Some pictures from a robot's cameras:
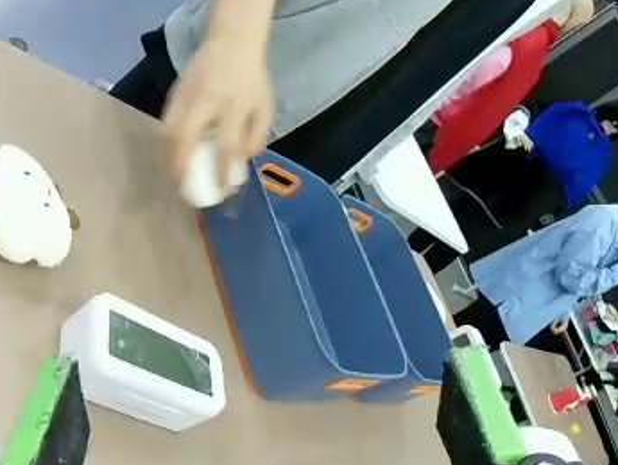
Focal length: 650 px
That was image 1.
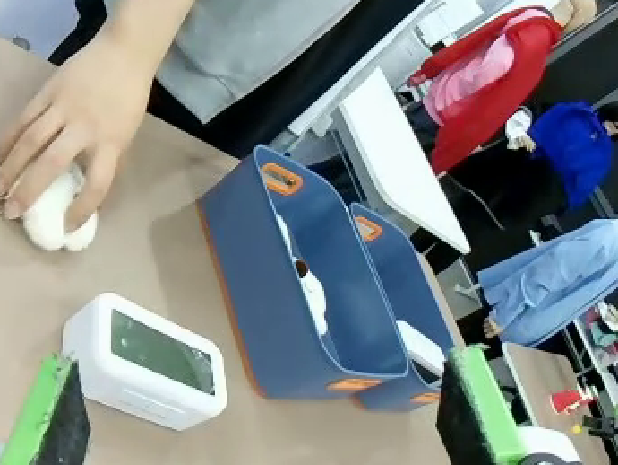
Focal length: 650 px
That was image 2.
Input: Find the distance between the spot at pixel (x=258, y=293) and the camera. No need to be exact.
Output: The camera is 26 inches from the spot at pixel (x=258, y=293).
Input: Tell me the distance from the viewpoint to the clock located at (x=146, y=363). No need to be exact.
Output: The camera is 18 inches from the clock located at (x=146, y=363).
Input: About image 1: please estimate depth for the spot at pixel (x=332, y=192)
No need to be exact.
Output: Estimated at 34 inches.
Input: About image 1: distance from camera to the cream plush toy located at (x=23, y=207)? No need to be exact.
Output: That's 18 inches.
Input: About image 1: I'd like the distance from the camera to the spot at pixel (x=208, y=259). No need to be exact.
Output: Approximately 28 inches.
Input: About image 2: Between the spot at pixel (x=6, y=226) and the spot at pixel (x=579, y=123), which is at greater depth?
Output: My answer is the spot at pixel (x=579, y=123).
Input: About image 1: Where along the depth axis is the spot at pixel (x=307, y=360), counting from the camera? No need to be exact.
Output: Looks like 24 inches.
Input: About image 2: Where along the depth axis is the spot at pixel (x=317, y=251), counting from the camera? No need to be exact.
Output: 34 inches.
